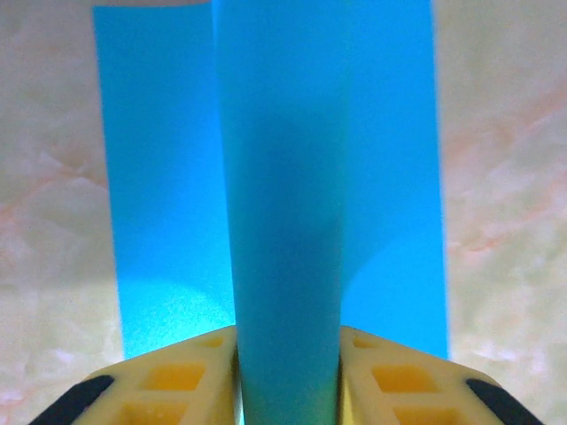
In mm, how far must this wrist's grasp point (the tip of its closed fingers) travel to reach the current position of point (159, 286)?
46

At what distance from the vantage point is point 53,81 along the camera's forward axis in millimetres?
97

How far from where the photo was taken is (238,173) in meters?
0.06

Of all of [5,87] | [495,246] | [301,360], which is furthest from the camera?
[495,246]

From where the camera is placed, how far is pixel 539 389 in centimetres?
16.0

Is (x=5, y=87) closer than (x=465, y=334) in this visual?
Yes

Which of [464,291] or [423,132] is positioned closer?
[423,132]

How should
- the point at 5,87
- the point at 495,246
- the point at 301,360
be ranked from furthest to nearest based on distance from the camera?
the point at 495,246 → the point at 5,87 → the point at 301,360

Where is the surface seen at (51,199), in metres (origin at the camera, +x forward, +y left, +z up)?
(0.105, 0.071, 0.004)

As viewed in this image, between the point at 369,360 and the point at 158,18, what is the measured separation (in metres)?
0.10

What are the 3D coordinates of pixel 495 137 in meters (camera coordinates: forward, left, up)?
(0.123, -0.076, 0.027)

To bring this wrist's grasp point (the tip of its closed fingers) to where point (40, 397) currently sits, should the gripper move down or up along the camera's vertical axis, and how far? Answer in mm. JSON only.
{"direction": "down", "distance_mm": 36}

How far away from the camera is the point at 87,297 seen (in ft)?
0.38

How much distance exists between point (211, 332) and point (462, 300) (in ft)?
0.35

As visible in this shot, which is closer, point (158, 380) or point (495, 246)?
point (158, 380)

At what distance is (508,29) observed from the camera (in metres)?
0.11

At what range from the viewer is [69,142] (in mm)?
102

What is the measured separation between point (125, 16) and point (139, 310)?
9.0 cm

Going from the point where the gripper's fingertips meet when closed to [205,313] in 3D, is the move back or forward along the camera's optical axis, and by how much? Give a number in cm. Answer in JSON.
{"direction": "forward", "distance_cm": 2.2}

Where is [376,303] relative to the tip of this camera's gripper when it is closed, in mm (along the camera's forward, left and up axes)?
(30, -32, -3)

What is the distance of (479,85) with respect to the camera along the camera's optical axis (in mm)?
117

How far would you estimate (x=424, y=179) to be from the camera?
0.392 ft

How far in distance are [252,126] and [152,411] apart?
51 mm

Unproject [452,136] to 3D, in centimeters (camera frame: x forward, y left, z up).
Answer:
(12.0, -5.9, 2.6)

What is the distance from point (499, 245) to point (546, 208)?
23 millimetres

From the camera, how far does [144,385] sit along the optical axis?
2.56 inches

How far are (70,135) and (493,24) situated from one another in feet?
0.45
